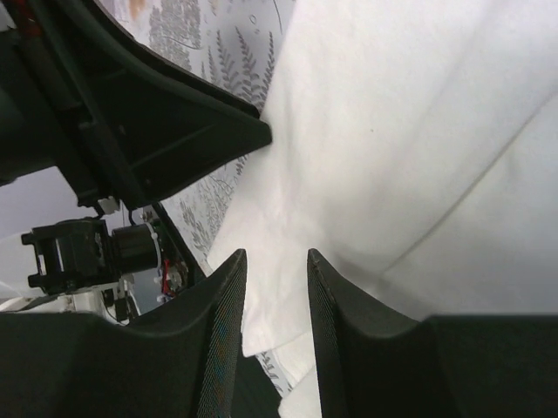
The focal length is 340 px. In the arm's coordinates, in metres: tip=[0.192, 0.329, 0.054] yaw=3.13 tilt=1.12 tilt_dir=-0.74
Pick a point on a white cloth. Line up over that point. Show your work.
White cloth: pixel (410, 165)
Going straight down, the gripper lands at: (344, 241)
Offset right in the image ≈ 0.036 m
Offset up in the image ≈ 0.040 m
Image right, in the arm's axes = (cos(yaw), sin(yaw)) = (cos(3.13), sin(3.13)) = (-1.000, 0.012)
Image up, in the arm's axes = (-sin(yaw), cos(yaw)) = (-0.012, -1.000)
Move = offset right × image right + offset up × image up = 0.036 × (-1.000, 0.012) + 0.040 × (-0.012, -1.000) = (-0.036, -0.040) m
New position = tip + move = (0.192, 0.329) + (-0.036, -0.040) = (0.156, 0.289) m
Distance to move = √((-0.036)² + (-0.040)²) = 0.054 m
Lined up before moving (within 0.02 m)? 0.054 ≥ 0.02, so no
